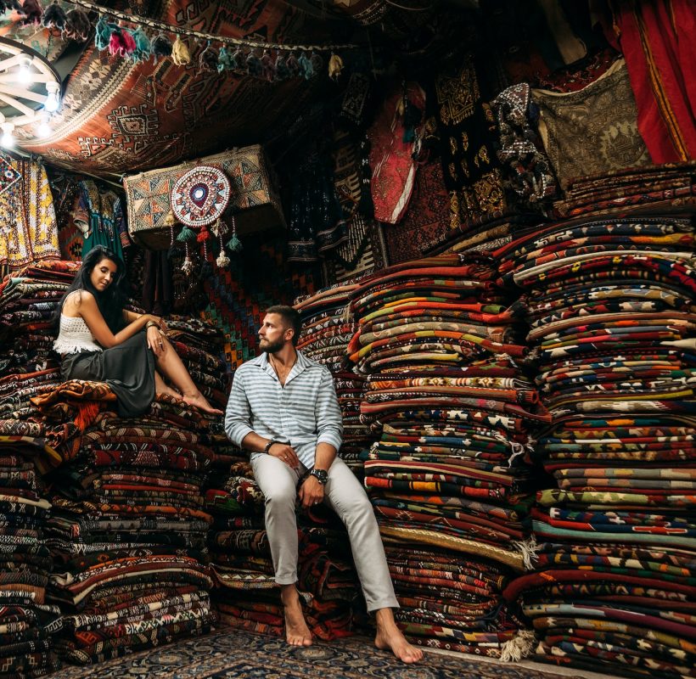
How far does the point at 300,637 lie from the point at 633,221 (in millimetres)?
2011

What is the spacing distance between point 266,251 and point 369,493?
2550 millimetres

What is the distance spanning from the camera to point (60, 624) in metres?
2.19

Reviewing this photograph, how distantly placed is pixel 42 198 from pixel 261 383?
2.79 m

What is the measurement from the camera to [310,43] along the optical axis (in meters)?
3.68

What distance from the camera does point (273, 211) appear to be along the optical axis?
425 centimetres

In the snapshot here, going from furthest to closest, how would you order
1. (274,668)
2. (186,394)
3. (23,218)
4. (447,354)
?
1. (23,218)
2. (186,394)
3. (447,354)
4. (274,668)

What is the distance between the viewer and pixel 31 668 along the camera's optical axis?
79.5 inches

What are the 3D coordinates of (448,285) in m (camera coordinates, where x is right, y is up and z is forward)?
(0.45, 0.24, 2.76)

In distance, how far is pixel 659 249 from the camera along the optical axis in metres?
2.27

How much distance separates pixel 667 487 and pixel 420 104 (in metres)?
2.68

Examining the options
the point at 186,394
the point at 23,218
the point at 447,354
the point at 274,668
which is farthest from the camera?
the point at 23,218

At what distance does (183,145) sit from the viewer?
4.23 meters

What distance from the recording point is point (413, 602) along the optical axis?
247 cm

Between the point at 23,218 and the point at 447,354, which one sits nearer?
the point at 447,354

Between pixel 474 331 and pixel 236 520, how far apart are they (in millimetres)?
1450

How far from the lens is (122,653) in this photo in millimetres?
2309

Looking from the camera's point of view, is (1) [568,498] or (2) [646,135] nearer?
(1) [568,498]

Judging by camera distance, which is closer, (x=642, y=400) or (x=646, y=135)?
(x=642, y=400)

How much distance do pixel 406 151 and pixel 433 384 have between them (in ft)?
6.02

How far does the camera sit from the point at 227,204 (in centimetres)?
411

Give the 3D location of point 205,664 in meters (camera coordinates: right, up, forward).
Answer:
(-0.48, -1.11, 2.11)

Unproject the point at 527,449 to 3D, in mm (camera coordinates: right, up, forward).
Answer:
(699, -428, 2420)
